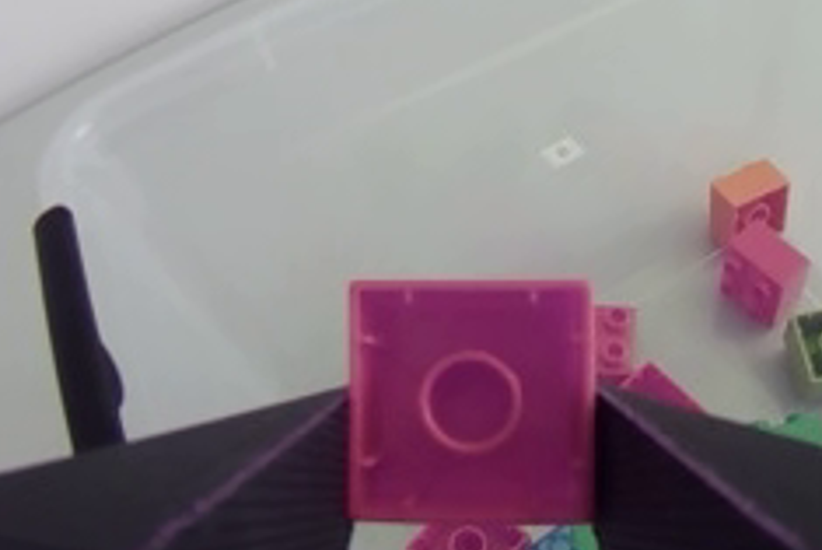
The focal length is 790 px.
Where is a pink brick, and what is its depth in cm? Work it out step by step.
Location: (470, 352)
Edge pixels: (351, 401), (592, 401)
Apparent size = 592 - 351 = 241 px
Actual size ≈ 3.0 cm
Distance from the camera = focal length · actual size / apparent size = 790 · 3.0 / 241 = 9.8 cm
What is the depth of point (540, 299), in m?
0.102
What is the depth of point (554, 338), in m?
0.099
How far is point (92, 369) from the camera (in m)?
0.140
